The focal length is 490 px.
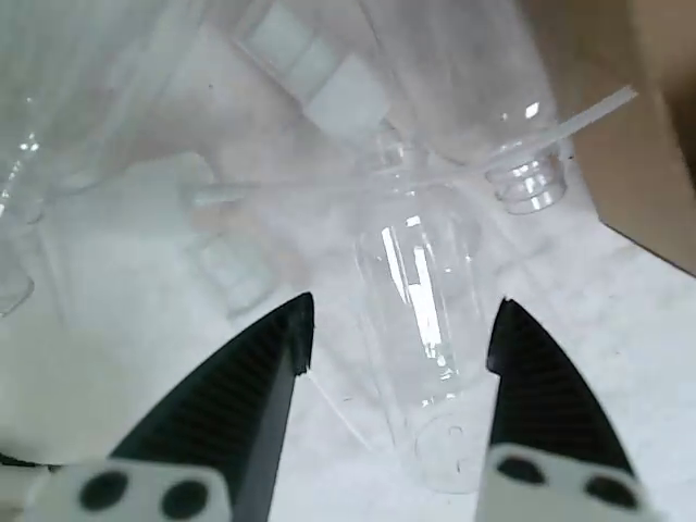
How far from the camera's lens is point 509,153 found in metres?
0.157

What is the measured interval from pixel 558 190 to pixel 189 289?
0.126 m

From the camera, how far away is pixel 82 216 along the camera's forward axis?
15.2 centimetres

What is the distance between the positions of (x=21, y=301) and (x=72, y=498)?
4.54 inches

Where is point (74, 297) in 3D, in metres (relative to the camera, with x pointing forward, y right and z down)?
(0.161, -0.092, 0.012)

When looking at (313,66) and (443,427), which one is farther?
(443,427)

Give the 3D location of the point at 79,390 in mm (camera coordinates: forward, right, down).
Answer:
(174, -98, 46)

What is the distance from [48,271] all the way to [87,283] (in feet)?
0.040

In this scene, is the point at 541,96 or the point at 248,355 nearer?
the point at 248,355

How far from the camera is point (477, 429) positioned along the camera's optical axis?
0.195 m

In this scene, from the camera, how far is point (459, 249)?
16.7cm

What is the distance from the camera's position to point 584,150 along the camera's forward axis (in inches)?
6.27

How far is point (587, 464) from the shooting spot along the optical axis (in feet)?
0.262

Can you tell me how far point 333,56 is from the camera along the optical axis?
0.458ft

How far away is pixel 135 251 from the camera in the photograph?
157 millimetres

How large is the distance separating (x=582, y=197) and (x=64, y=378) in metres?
0.188

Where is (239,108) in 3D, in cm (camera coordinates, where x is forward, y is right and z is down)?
(14.5, -3.5, -4.5)

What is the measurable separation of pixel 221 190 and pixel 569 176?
0.113 metres

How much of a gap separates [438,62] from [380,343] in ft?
0.315

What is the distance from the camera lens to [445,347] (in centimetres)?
18.0
